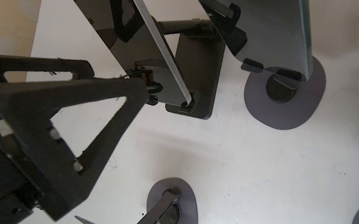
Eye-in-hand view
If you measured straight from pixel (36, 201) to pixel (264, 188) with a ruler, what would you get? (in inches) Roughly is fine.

7 in

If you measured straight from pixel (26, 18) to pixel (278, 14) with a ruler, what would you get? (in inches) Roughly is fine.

27 in

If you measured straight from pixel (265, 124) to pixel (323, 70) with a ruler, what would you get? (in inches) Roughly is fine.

3 in

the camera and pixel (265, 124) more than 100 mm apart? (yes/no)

yes

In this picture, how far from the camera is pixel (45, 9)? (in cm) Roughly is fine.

58 cm

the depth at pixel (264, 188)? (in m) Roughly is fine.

0.21 m

